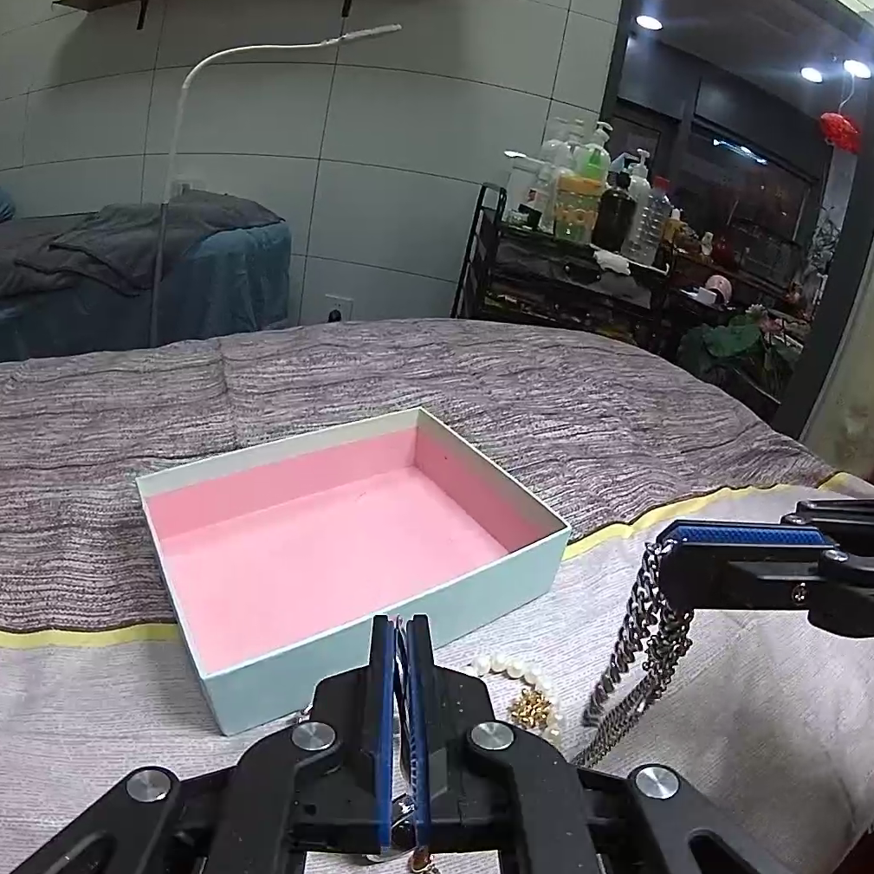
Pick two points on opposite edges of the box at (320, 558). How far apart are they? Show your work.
Actual size ≈ 20.8 cm
Edges: (175, 609), (524, 489)
Size in the image = √((524 - 175)² + (609 - 489)²) = 369 px
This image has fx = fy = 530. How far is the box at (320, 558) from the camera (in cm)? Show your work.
Distance = focal length × actual size / size in the image = 530 × 20.8 / 369 = 29.9 cm
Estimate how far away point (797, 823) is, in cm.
16.9
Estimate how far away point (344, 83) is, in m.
1.14
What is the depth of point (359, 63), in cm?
110.2
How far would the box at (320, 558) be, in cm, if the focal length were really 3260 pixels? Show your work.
Distance = focal length × actual size / size in the image = 3260 × 20.8 / 369 = 183.8 cm
